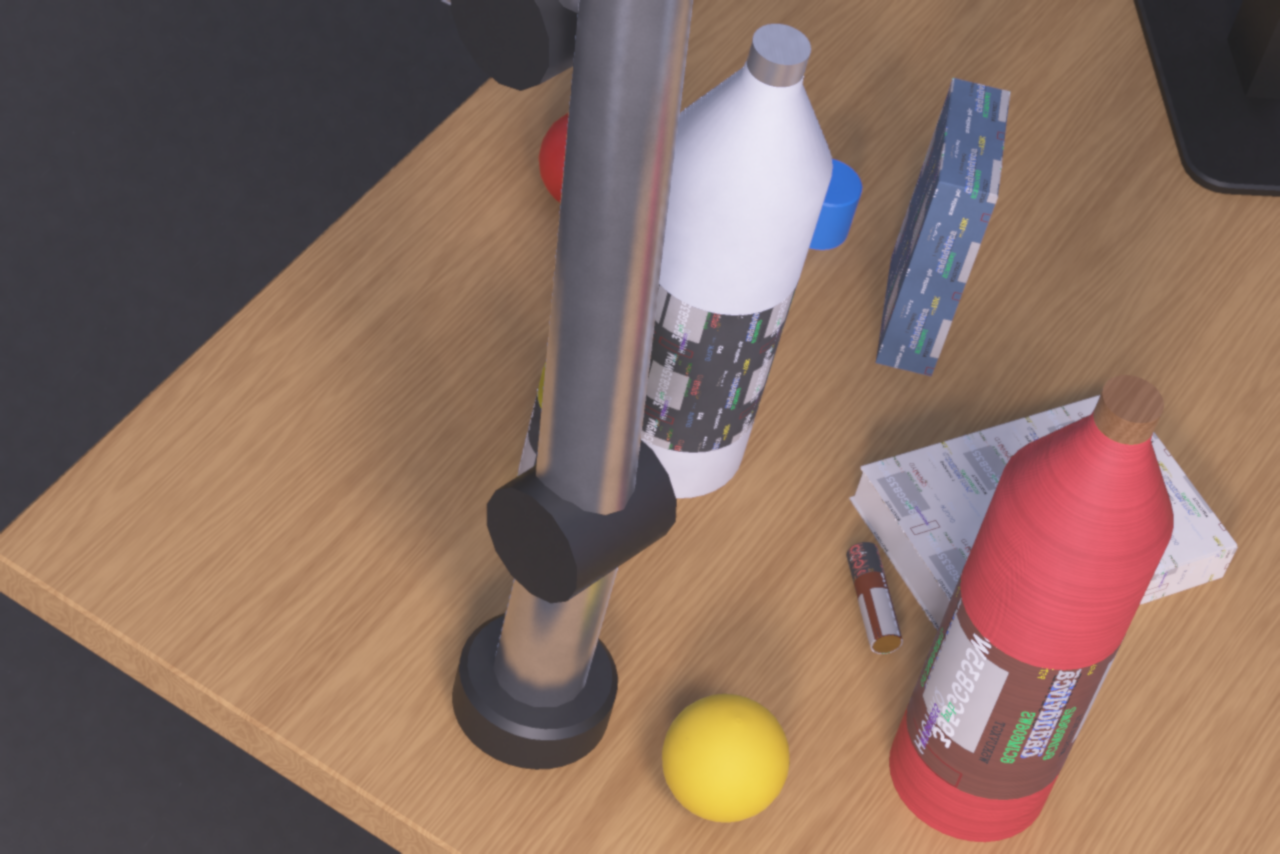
| the bottle at (732, 258) camera range | 5.9 feet. |
| the bottle at (732, 258) distance from the ball at (725, 758) | 0.9 feet. |
| depth of the battery at (874, 598) | 6.2 feet. |
